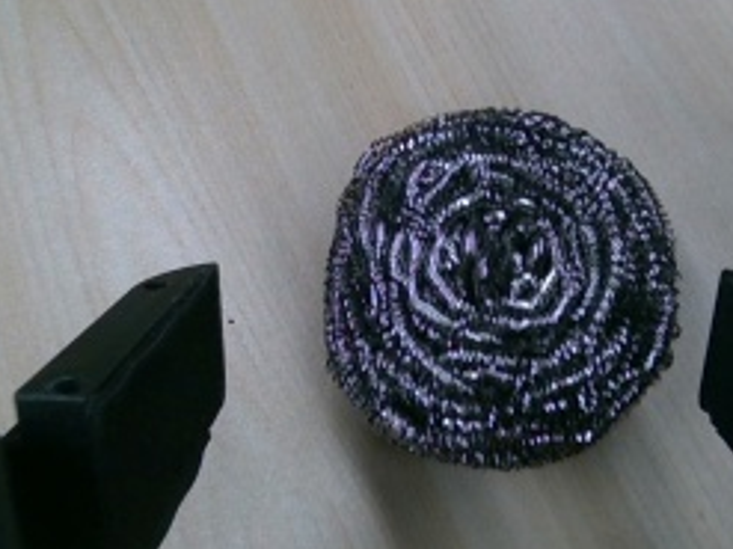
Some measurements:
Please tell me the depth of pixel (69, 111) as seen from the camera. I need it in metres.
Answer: Pixel (69, 111) sits about 0.151 m away.
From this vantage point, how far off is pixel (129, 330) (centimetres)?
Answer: Roughly 7.7 cm.
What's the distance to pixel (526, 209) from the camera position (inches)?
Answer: 3.7 in, roughly.
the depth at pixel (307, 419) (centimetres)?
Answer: Roughly 13.5 cm.
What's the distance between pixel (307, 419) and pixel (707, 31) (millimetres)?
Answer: ~119 mm
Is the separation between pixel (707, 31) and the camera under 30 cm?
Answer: yes
